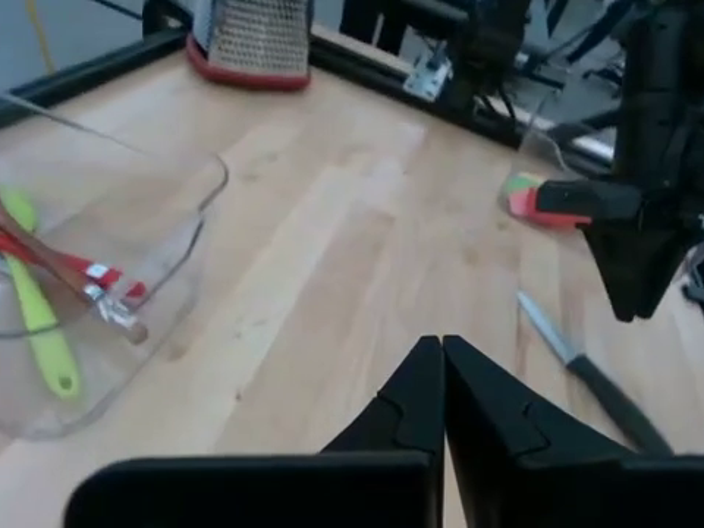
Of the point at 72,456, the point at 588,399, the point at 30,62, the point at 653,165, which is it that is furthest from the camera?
the point at 30,62

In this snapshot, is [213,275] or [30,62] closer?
[213,275]

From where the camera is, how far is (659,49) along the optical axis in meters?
0.280

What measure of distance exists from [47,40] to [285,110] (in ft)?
7.727

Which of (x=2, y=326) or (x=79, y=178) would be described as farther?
(x=79, y=178)

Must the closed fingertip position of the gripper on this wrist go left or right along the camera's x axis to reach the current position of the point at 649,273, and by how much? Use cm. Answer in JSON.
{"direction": "right", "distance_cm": 18.4}

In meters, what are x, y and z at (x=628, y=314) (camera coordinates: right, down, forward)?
(0.197, 0.036, 0.321)

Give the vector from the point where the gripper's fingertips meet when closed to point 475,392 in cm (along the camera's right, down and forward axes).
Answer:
(0.0, 0.0, -3.4)

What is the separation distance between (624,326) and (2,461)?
0.503 m

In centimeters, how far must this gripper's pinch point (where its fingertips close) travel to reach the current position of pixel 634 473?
7.5

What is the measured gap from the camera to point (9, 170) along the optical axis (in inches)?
15.95

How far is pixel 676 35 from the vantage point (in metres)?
0.274

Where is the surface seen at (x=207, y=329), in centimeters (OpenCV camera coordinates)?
(-10.0, 4.6, 34.3)

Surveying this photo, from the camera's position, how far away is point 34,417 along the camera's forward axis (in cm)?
27.4

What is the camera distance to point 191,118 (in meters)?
0.529

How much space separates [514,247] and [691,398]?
222 mm

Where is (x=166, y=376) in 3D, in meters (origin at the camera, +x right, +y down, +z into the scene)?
(-0.116, 0.071, 0.310)

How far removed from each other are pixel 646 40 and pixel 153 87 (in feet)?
1.616

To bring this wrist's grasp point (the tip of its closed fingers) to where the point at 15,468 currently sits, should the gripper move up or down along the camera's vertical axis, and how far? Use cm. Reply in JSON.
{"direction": "down", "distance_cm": 8.4}

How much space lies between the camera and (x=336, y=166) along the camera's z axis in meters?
0.537

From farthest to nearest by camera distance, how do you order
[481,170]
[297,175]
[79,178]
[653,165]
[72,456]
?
[481,170] > [297,175] > [79,178] > [653,165] > [72,456]

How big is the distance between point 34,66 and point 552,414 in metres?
2.661

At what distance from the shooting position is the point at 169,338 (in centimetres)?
33.0

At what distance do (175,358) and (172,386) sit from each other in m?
0.021

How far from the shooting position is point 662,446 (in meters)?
0.343

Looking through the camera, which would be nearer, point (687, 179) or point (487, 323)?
point (687, 179)

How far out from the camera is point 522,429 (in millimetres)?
62
